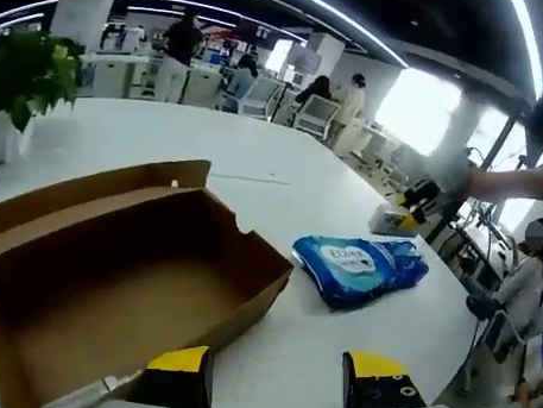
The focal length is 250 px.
The white table at 291,378 has a depth from the camera of 22.1 cm.
From the lens, the blue soft pack at 360,268 is about 36.5 cm away.
The depth of the surface at 77,319 is 17.9 cm.
Measured from the camera, the farther of the surface at 380,112 and the surface at 128,281 is the surface at 380,112.
The distance from the camera to the surface at 302,218 is 51.4 cm.
The distance from the camera to the surface at 210,86 is 264.6 cm.
Going straight from the blue soft pack at 360,268 to the white table at 291,378 covers 20.6 cm.
A string stretched from the surface at 155,83 to the surface at 418,385 would measure 300.7 cm.
